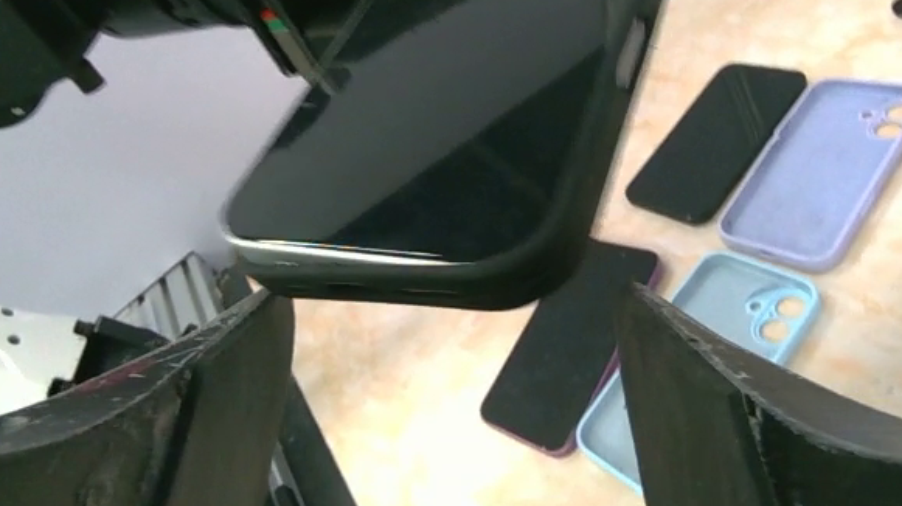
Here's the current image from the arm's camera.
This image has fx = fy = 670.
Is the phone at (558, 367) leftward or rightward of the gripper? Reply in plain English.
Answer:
From what I can see, right.
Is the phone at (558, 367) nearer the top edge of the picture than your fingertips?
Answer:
No.
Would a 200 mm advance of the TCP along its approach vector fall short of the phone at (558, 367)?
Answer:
no
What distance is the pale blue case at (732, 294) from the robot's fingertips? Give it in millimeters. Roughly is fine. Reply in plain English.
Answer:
Distance is 302 mm.
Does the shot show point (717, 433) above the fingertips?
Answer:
No.
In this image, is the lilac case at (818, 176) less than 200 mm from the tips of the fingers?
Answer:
no
